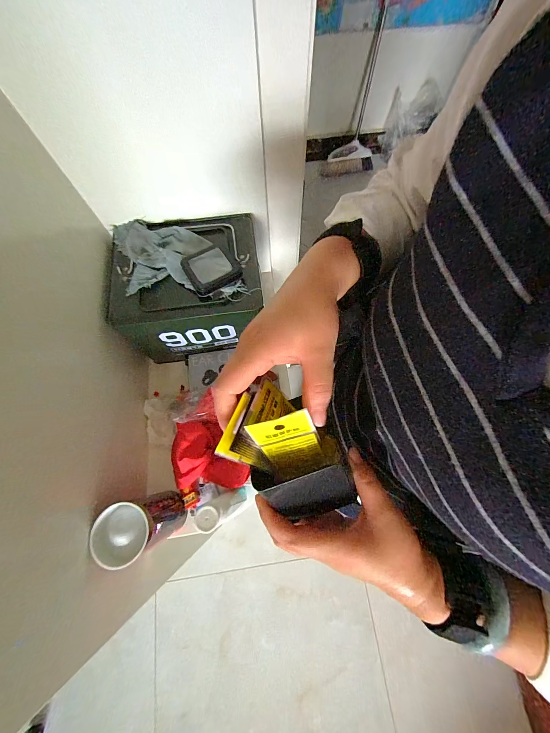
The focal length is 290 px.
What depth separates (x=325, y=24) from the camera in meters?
1.143

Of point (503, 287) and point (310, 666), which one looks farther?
point (310, 666)

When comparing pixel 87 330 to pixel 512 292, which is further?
pixel 87 330

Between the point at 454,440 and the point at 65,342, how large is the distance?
585mm

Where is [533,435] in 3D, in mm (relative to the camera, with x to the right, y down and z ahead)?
(133, 34, 147)

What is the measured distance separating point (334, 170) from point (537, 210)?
1.881m

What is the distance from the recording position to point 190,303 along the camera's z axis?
0.438 metres

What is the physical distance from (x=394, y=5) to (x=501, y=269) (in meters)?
1.890

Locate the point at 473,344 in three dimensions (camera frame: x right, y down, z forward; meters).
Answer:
(0.115, -0.014, 0.164)

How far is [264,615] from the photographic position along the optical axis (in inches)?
45.56

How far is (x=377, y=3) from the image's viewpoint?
1191mm

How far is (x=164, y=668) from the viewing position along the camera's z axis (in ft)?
3.551

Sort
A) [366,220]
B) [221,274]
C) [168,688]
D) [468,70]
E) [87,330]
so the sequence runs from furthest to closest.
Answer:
1. [168,688]
2. [87,330]
3. [221,274]
4. [366,220]
5. [468,70]

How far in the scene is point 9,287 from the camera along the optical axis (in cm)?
47.5

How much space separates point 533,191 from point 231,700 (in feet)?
5.183

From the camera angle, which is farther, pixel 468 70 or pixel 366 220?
pixel 366 220

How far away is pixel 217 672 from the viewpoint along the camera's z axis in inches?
43.25

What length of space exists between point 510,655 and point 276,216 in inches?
24.42

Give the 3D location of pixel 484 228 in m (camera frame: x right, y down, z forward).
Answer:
(0.121, -0.080, 0.160)

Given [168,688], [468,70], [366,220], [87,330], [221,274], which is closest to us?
[468,70]

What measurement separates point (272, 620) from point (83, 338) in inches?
49.17

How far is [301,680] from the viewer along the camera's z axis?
109.8 centimetres

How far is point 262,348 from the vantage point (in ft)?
0.663
